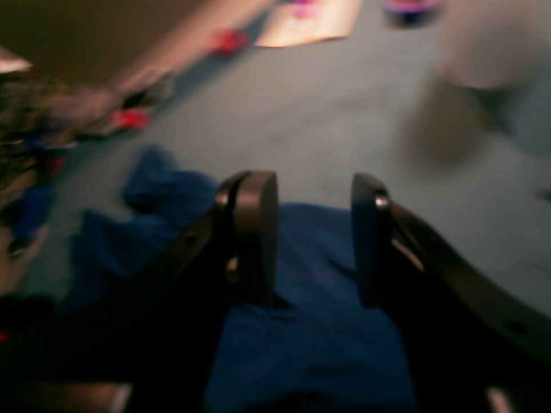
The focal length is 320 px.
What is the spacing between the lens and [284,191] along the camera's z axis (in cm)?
33.8

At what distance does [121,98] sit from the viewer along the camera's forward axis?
2.150ft

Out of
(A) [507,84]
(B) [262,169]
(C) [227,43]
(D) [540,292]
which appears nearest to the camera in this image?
(D) [540,292]

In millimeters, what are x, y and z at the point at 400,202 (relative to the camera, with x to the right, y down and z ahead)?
(108, -4, 261)

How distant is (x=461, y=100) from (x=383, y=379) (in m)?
0.24

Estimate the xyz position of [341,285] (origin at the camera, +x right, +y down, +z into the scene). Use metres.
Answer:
(0.057, 0.067, 0.263)

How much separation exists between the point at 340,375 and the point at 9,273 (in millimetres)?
701

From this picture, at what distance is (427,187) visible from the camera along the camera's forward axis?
0.25 metres

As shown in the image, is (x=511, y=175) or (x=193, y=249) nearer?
(x=193, y=249)

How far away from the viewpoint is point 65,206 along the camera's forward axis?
2.064 ft

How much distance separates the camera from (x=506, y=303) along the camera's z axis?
0.05 meters

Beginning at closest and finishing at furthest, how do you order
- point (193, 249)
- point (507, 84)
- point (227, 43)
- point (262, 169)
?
1. point (193, 249)
2. point (507, 84)
3. point (262, 169)
4. point (227, 43)

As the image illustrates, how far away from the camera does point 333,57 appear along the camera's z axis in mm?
366

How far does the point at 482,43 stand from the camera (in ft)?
0.85

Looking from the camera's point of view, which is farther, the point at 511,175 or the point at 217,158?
the point at 217,158

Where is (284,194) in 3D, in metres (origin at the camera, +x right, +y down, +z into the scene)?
(0.011, -0.012, 0.337)

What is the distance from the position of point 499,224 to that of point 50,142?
0.89m

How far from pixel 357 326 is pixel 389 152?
0.511ft

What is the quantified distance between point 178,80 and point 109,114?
7.57 inches

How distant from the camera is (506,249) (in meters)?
0.20

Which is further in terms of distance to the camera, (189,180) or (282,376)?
(189,180)

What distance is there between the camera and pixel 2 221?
0.76 metres

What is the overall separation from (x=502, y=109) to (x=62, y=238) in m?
0.68
